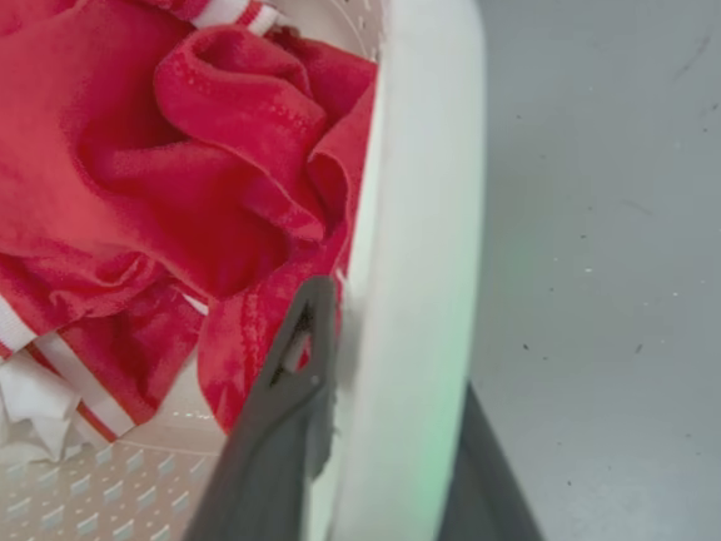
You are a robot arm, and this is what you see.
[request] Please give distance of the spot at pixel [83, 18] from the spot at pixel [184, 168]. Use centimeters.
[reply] Around 4.1 cm.
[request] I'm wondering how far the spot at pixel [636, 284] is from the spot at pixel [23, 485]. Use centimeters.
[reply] Close to 23.7 cm.
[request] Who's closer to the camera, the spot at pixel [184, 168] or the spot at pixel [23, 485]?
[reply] That's the spot at pixel [184, 168].
